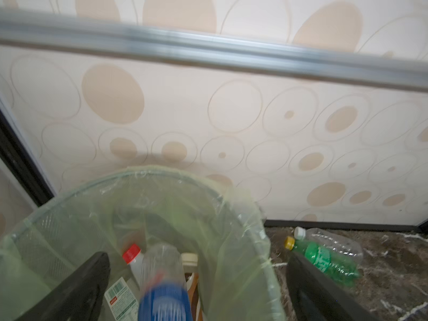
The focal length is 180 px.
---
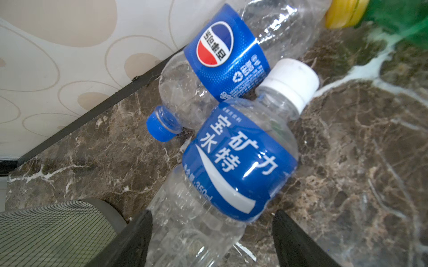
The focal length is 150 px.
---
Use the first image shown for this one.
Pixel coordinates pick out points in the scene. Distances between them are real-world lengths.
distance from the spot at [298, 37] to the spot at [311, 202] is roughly 17.7 in
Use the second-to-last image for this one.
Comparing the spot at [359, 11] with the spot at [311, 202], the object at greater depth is the spot at [311, 202].
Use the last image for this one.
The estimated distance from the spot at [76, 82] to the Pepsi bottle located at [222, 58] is 9.4 in.
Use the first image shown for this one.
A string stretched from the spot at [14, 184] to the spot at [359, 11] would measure 27.3 in.
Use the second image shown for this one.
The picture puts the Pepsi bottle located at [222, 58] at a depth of 3.8 in.
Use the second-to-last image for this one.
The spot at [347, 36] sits 11.5 in from the camera.
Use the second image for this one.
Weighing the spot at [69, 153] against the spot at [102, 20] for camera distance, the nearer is the spot at [102, 20].
